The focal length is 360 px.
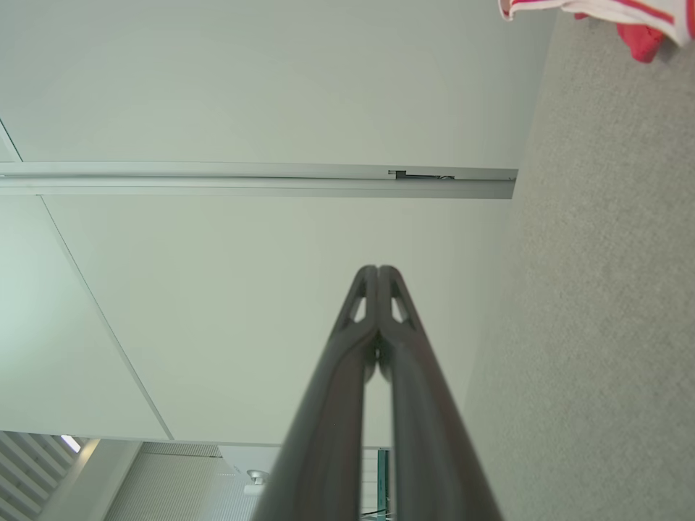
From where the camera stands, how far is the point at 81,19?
0.594 meters

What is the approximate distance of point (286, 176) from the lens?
2.434 feet

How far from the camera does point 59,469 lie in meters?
2.961

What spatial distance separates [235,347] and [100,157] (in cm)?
57.1

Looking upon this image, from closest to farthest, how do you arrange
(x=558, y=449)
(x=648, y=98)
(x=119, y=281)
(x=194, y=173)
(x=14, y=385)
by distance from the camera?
1. (x=648, y=98)
2. (x=558, y=449)
3. (x=194, y=173)
4. (x=119, y=281)
5. (x=14, y=385)

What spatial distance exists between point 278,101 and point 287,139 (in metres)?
0.068

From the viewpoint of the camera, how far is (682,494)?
0.475 ft

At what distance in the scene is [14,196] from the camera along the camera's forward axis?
2.702ft

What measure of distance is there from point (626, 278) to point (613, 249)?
2.1 centimetres

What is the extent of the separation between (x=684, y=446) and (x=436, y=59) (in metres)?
0.610

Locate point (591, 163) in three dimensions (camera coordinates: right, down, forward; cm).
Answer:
(16.4, -6.5, 22.2)

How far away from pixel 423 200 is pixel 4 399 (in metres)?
1.609

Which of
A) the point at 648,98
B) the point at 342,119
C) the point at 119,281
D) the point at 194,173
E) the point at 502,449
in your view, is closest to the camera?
the point at 648,98

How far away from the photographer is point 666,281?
0.157 meters

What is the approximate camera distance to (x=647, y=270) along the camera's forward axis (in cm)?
16.9

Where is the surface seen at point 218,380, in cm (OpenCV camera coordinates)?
(-39.6, 37.3, 114.7)

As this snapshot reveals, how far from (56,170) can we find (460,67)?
82.2cm

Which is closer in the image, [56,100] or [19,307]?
[56,100]

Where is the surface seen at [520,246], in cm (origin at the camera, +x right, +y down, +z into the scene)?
(17.8, -1.5, 35.3)

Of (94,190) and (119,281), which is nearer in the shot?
(94,190)

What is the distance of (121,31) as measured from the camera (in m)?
0.602

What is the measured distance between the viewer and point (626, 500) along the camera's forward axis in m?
0.181
